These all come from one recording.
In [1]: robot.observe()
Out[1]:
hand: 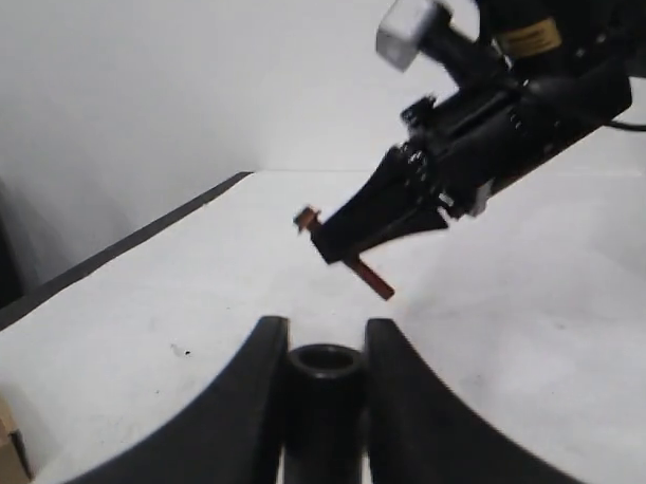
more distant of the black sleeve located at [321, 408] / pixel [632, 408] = pixel [632, 408]
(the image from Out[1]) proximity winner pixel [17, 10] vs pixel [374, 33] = pixel [374, 33]
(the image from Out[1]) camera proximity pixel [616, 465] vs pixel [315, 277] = pixel [616, 465]
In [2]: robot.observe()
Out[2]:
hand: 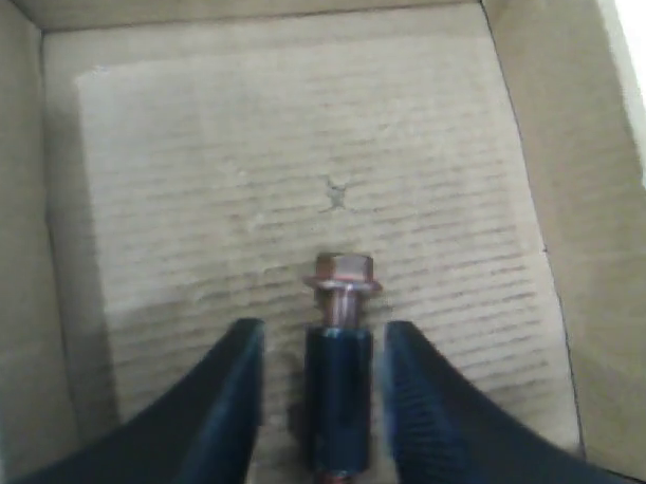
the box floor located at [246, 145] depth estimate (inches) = 6
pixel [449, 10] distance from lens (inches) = 7
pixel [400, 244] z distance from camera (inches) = 6
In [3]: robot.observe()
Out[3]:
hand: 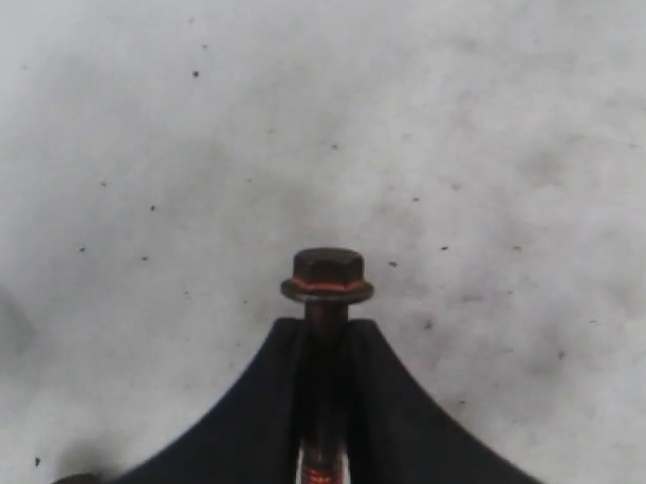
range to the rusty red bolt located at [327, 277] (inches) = 4
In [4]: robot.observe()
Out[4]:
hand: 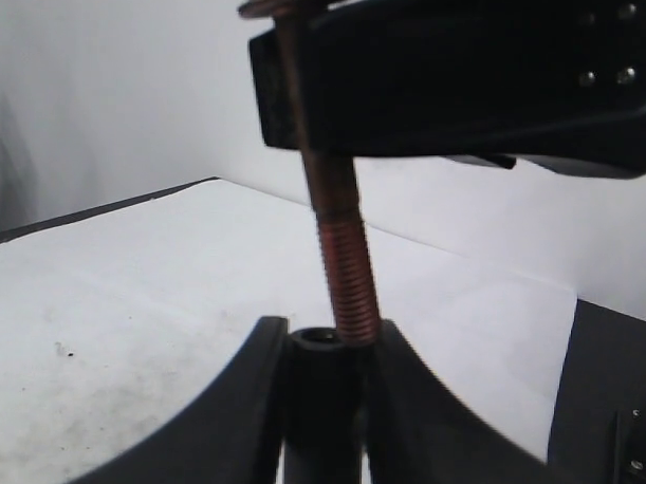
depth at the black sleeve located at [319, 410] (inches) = 4
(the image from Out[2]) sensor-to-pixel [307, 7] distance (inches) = 6
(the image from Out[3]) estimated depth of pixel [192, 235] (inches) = 5
